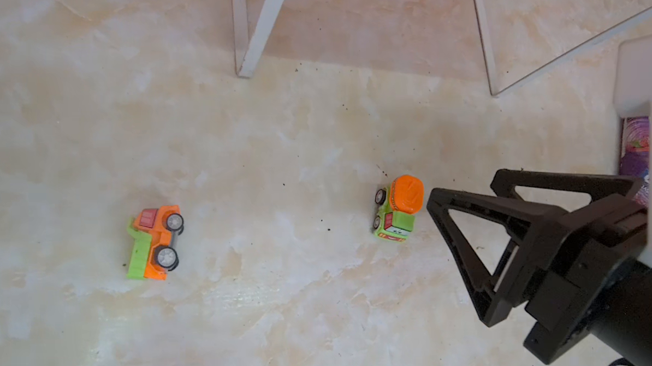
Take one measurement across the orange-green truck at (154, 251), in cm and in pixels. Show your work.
Physical size: about 4.3 cm
Edges: (154, 279), (156, 208)
Size in pixels = sqrt((156 - 154)^2 + (279 - 208)^2) = 71 px
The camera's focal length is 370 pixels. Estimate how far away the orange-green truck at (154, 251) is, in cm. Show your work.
Depth = focal length * physical size / size in pixels = 370 * 4.3 / 71 = 22.4 cm
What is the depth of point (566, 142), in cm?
43.8
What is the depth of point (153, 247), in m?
0.236
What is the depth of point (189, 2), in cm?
30.3
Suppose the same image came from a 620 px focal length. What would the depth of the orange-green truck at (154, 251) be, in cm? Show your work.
Depth = focal length * physical size / size in pixels = 620 * 4.3 / 71 = 37.5 cm
